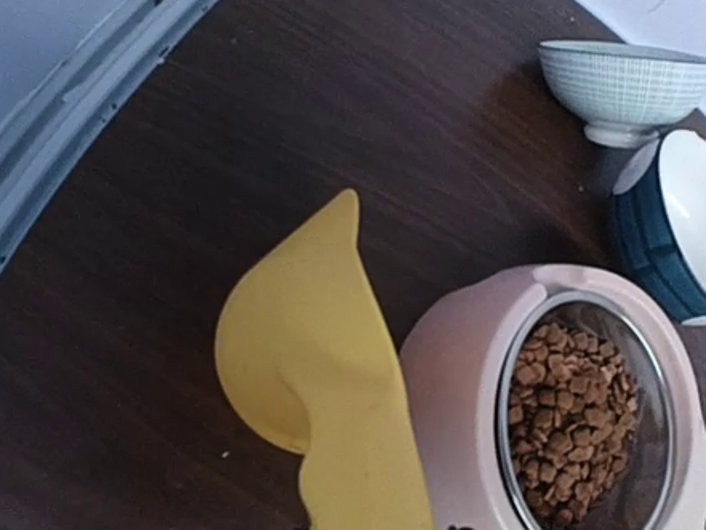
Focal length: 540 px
Query: Estimate depth: pixel (413, 514). A rough figure will do. Spell it out.
Result: eighty-three millimetres
Query: Give the pixel coordinates of the kibble.
Result: (573, 420)
Query: Does the pink feeder near (458, 372) fall at a range of less than 310 millimetres from the camera?
Result: yes
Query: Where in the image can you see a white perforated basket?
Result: can't see any white perforated basket
Query: Which would the camera see as farther away: pixel (599, 45) or pixel (116, 401)?
Result: pixel (599, 45)
Query: Locate the yellow scoop with one point.
Result: (306, 356)
